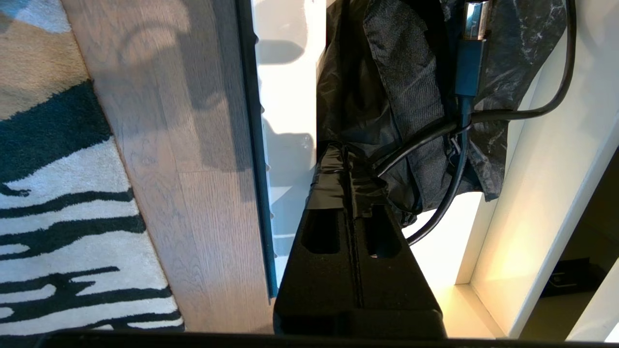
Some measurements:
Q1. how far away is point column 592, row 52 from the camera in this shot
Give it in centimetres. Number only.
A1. 19.4

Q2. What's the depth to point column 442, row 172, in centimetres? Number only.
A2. 16.4

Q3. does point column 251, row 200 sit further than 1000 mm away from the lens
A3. no

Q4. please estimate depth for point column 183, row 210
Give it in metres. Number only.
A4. 0.592

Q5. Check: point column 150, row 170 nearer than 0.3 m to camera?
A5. no

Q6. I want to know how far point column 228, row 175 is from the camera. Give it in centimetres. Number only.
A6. 57.1

